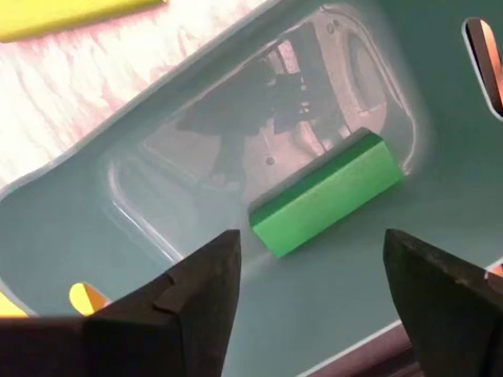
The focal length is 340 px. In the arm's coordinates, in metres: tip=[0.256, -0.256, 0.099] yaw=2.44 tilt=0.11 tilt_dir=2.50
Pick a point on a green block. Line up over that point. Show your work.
Green block: pixel (325, 204)
Going straight down, the gripper lands at: (274, 161)
Error right in the image ≈ 0.029 m
Error up in the image ≈ -0.023 m
Image right, in the arm's axes = (cos(yaw), sin(yaw)) = (cos(2.44), sin(2.44)) = (-0.764, 0.645)
Image up, in the arm's axes = (-sin(yaw), cos(yaw)) = (-0.645, -0.764)
Move = error right * image right + error up * image up = 0.029 * (-0.764, 0.645) + (-0.023) * (-0.645, -0.764) = (-0.007, 0.036) m
Target = tip + move = (0.256, -0.256) + (-0.007, 0.036) = (0.249, -0.220) m
Length of the move = sqrt((-0.007)^2 + 0.036^2) = 0.037 m
Lined up already (within 0.02 m)? 0.037 >= 0.02, so no
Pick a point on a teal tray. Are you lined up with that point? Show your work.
Teal tray: pixel (498, 211)
Going straight down, the gripper lands at: (274, 161)
Error right in the image ≈ 0.095 m
Error up in the image ≈ -0.007 m
Image right, in the arm's axes = (cos(yaw), sin(yaw)) = (cos(2.44), sin(2.44)) = (-0.764, 0.645)
Image up, in the arm's axes = (-sin(yaw), cos(yaw)) = (-0.645, -0.764)
Move = error right * image right + error up * image up = 0.095 * (-0.764, 0.645) + (-0.007) * (-0.645, -0.764) = (-0.068, 0.067) m
Target = tip + move = (0.256, -0.256) + (-0.068, 0.067) = (0.188, -0.189) m
Length of the move = sqrt((-0.068)^2 + 0.067^2) = 0.095 m
Lined up (within 0.02 m)? 0.095 >= 0.02, so no
